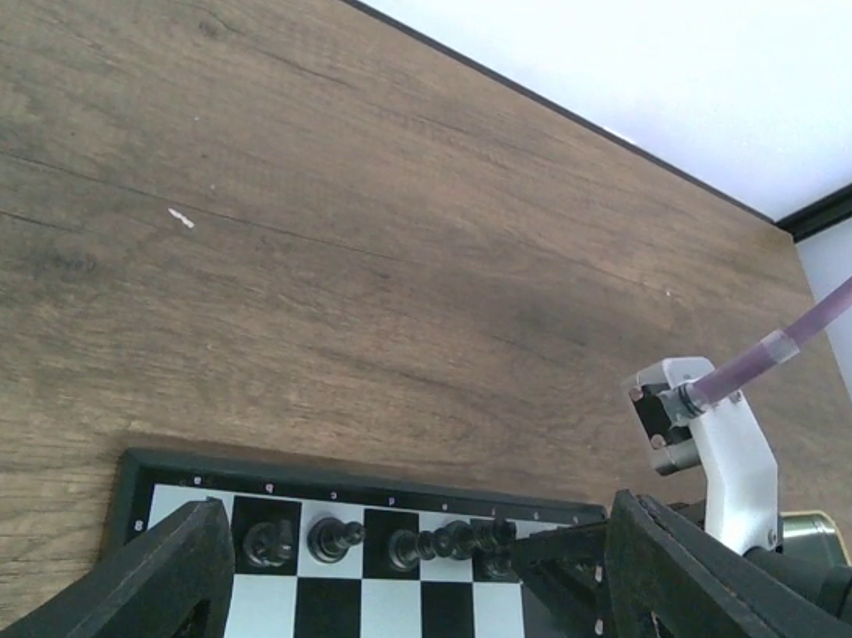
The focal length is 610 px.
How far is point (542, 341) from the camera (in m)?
0.44
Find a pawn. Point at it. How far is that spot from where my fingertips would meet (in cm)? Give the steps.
Where the fingertips would meet: pixel (421, 533), depth ≈ 9.5 cm
Pawn: pixel (329, 539), depth ≈ 26.7 cm
Ahead = object depth - fingertip depth = 26.7 - 9.5 = 17.2 cm
Right of the fingertips ≈ -3.9 cm
Down from the fingertips ≈ 6.5 cm
Distance = √(ahead² + right² + down²) = √(17.2² + (-3.9)² + 6.5²) = 18.8 cm
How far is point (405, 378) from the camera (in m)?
0.36
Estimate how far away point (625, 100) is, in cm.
62.5
